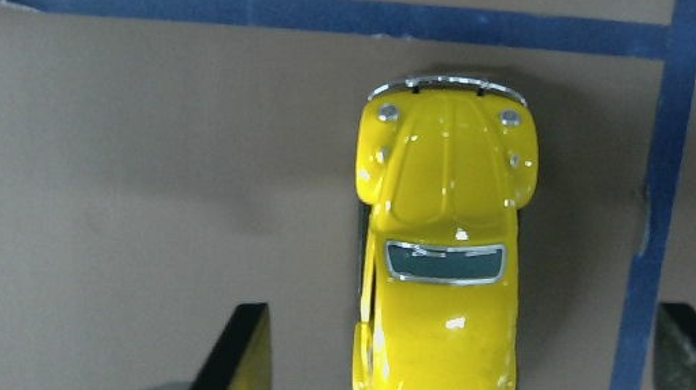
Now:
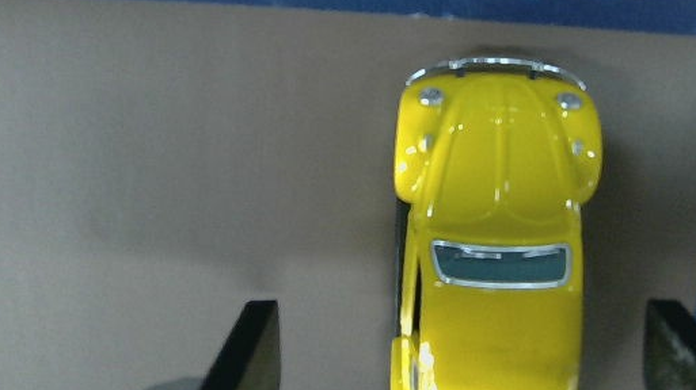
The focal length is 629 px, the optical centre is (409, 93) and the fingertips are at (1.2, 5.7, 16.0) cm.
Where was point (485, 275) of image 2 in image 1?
[431, 272]
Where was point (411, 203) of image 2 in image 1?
[370, 205]
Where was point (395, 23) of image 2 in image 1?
[359, 42]
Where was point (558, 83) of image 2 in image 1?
[502, 100]
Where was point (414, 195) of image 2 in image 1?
[373, 198]
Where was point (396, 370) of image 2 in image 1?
[357, 349]
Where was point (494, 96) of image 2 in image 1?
[444, 113]
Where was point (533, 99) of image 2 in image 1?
[478, 116]
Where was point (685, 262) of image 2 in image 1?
[616, 256]
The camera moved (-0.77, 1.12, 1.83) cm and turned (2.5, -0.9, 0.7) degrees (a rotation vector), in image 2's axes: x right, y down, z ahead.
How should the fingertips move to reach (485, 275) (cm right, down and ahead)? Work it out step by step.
In image 1: (431, 272)
Lens distortion: small
Corrected for the turn = (431, 272) rotated by (-2.5, 0.9, -0.7) degrees = (444, 302)
Shift in x = 444 - 485 = -41 px
Pixels from centre = 444 - 409 = 35 px
Depth = (focal length * move right - pixels from centre * move ahead) / shift = (629 * (-0.77) - 35 * 1.83) / (-41) = (-484.33 - 64.05) / (-41) = -548.38 / (-41) = 13.4 cm
Right of the camera = (x - centre x) * depth / focal length = (485 - 409) * 13.4 / 629 = 1.6 cm
Down from the camera = (y - centre y) * depth / focal length = (275 - 93) * 13.4 / 629 = 3.9 cm
From the fingertips = (right, down, depth) - fingertips = (1.6, 3.9, 13.4) - (1.2, 5.7, 16.0) = (0.4, -1.8, -2.6) cm
Would closing now pinch that exact spot? no
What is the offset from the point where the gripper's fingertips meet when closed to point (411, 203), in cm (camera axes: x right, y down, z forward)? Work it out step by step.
In image 1: (370, 205)
Lens distortion: small
Corrected for the turn = (370, 205) rotated by (-2.5, 0.9, -0.7) degrees = (381, 234)
Shift in y = 234 - 203 = 31 px
Pixels from centre = 234 - 93 = 141 px
Depth = (focal length * move down - pixels from centre * move ahead) / shift = (629 * 1.12 - 141 * 1.83) / 31 = (704.48 - 258.03) / 31 = 446.45 / 31 = 14.4 cm
Right of the camera = (x - centre x) * depth / focal length = (411 - 409) * 14.4 / 629 = 0.0 cm
Down from the camera = (y - centre y) * depth / focal length = (203 - 93) * 14.4 / 629 = 2.5 cm
From the fingertips = (right, down, depth) - fingertips = (0.0, 2.5, 14.4) - (1.2, 5.7, 16.0) = (-1.2, -3.2, -1.6) cm
Would closing now pinch that exact spot? no
